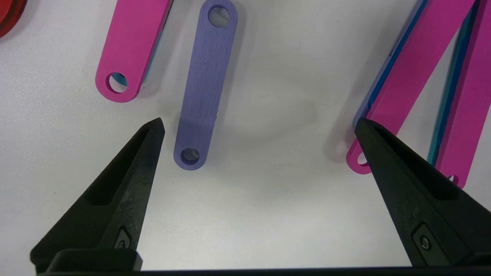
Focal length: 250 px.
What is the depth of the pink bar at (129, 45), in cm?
10.7
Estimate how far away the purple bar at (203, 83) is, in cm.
12.2
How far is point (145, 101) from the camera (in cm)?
13.0
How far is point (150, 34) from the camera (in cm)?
11.2
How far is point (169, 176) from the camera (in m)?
0.142
